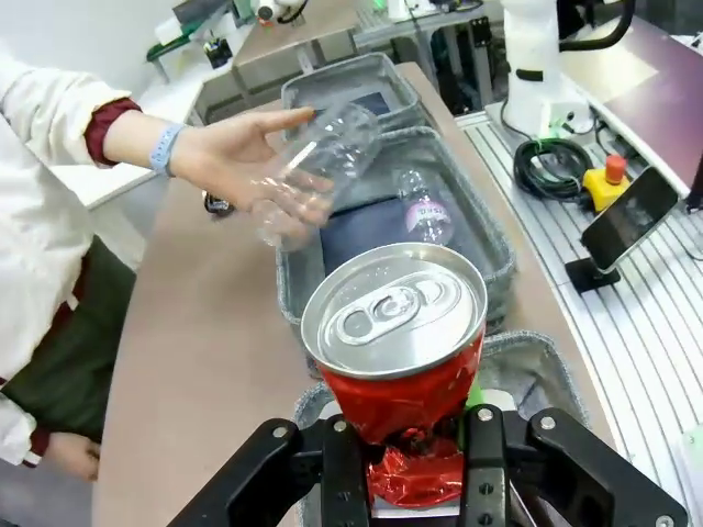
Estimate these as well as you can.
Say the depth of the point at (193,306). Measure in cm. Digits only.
53.7

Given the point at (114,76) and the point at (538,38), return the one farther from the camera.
point at (114,76)

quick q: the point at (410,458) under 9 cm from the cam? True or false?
False.

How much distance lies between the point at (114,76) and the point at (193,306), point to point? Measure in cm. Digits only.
212.0

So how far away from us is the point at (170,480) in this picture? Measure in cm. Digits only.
37.6

